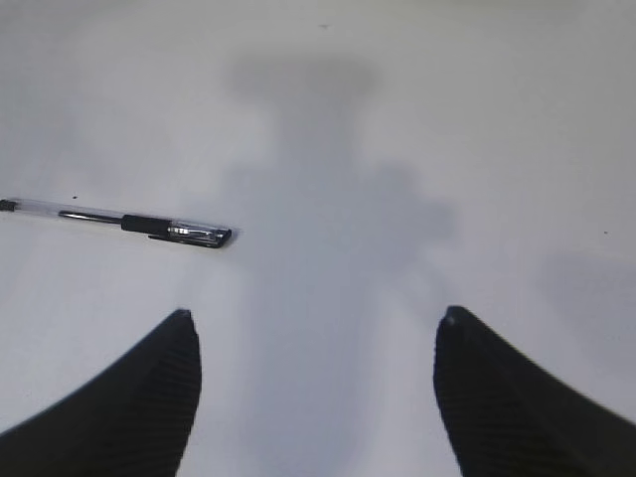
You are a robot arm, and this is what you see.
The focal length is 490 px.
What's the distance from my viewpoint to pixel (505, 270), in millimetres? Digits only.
289

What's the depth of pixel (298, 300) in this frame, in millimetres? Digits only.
294

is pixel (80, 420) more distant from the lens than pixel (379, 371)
No

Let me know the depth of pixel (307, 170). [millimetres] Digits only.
309

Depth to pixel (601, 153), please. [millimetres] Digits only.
298

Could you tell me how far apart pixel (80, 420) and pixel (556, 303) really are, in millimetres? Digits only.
271

